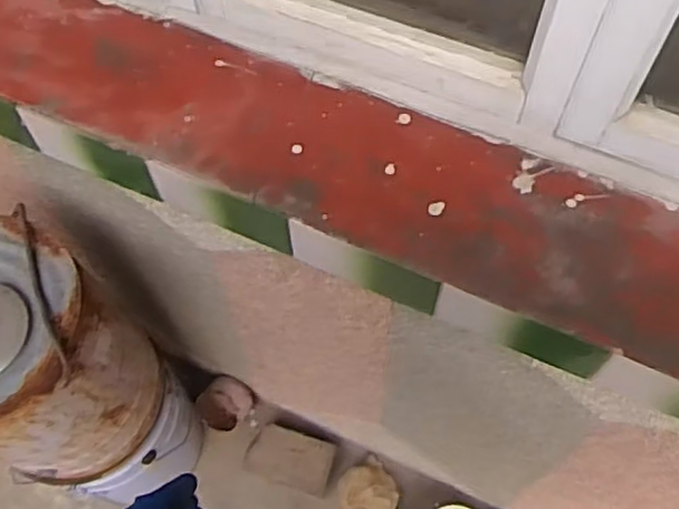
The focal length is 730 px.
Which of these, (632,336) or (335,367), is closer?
(632,336)

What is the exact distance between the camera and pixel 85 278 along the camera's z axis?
38.17 inches

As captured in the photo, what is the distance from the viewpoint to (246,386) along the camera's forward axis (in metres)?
1.652

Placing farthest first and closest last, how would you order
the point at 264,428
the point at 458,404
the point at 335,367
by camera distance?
the point at 264,428 → the point at 335,367 → the point at 458,404

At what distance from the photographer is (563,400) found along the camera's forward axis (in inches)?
35.66

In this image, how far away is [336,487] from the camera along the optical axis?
5.163 feet

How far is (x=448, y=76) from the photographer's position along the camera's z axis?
68.9 centimetres

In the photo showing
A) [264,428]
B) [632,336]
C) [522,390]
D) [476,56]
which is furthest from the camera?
[264,428]

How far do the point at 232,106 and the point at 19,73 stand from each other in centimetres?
23.7

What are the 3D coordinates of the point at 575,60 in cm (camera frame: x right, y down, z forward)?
(19.4, -15.9, 59.8)

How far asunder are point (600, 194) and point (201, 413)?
1.181 m

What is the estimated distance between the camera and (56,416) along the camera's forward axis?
98.8 cm

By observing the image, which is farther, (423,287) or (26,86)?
(26,86)

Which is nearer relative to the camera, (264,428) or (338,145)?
(338,145)

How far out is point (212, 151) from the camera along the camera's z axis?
728 mm

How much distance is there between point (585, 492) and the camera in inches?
45.23

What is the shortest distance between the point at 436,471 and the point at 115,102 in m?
1.027

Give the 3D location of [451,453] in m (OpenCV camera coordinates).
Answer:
(0.208, 0.369, 1.334)

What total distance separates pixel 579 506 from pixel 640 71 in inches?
33.63

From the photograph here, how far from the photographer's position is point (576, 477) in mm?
1138

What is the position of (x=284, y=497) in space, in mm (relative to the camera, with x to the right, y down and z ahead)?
(-124, 547, 1626)

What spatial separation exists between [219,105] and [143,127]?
0.267 feet

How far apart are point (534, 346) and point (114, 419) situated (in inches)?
28.73
